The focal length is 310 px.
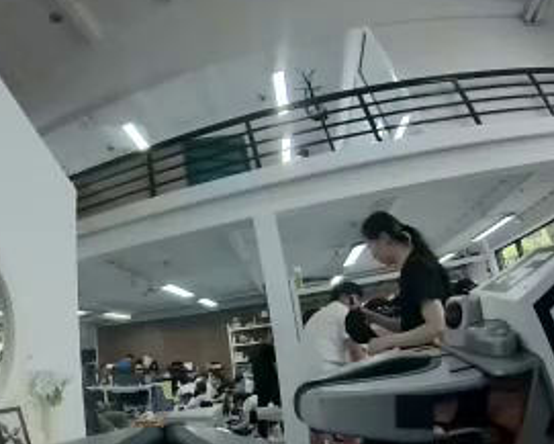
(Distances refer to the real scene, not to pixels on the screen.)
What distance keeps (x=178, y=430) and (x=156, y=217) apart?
3337 millimetres

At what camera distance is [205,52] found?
13.340 feet

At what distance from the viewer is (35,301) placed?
93.7 centimetres

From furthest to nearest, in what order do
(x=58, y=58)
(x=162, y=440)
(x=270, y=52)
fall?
(x=270, y=52), (x=58, y=58), (x=162, y=440)

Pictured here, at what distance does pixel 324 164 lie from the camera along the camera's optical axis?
334.8 centimetres

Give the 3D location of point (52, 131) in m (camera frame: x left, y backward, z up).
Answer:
(3.437, -4.050, 1.619)

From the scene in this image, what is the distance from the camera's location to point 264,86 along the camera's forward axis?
15.696ft

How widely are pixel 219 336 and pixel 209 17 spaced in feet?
17.154

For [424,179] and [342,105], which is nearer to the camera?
[424,179]

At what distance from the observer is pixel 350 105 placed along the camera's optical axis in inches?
162.63

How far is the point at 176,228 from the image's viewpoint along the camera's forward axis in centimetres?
317.0

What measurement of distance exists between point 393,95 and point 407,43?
1177 millimetres

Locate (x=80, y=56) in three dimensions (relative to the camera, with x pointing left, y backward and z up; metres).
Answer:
(2.463, -3.495, 2.423)

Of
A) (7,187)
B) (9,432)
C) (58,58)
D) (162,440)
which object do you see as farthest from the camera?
(58,58)

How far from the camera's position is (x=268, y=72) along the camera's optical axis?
181.67 inches

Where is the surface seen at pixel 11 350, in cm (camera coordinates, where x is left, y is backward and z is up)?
(89.2, -73.1, -43.5)

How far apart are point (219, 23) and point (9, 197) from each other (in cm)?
384.8

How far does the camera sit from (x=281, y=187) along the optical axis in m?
3.317

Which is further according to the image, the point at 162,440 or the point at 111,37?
the point at 111,37

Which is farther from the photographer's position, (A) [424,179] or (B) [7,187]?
(A) [424,179]

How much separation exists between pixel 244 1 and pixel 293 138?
1.860 metres

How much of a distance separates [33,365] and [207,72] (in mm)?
4426

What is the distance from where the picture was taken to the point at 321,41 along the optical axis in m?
4.462
